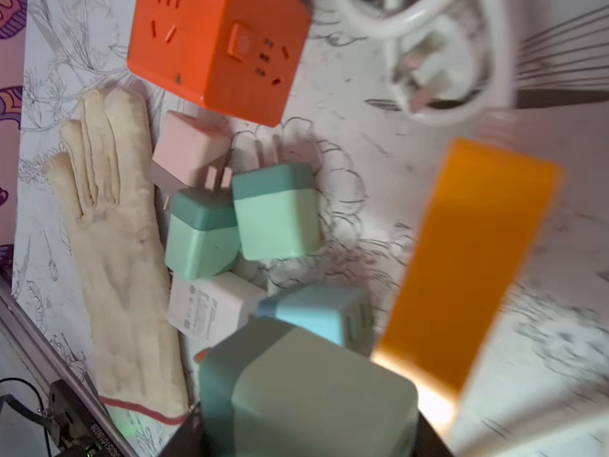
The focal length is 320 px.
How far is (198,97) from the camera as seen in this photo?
0.144 metres

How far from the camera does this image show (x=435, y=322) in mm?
109

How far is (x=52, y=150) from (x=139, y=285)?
0.652 ft

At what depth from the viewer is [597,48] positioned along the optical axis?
12.1cm

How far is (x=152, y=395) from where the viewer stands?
0.255 m

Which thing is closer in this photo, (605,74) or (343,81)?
(605,74)

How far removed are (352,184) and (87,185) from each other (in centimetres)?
22.8

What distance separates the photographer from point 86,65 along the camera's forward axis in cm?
29.1

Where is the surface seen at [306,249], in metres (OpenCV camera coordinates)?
(0.001, 0.011, 0.170)

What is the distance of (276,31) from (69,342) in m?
0.371

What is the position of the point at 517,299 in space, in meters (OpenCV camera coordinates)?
(0.091, 0.028, 0.139)

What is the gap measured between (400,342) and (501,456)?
85mm

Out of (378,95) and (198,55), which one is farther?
(378,95)

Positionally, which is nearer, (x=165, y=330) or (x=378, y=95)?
(x=378, y=95)

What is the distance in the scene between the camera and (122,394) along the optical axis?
0.284 metres

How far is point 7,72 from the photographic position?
39.7cm

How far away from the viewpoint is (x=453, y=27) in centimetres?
11.6

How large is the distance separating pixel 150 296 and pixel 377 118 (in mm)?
199

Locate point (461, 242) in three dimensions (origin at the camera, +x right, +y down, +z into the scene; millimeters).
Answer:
(50, 4, 103)

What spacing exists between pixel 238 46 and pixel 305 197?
72 mm

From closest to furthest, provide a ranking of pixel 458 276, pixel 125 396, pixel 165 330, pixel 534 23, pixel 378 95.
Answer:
1. pixel 458 276
2. pixel 534 23
3. pixel 378 95
4. pixel 165 330
5. pixel 125 396

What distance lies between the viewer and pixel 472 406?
0.493ft

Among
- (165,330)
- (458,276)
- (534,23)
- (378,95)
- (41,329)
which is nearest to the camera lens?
(458,276)
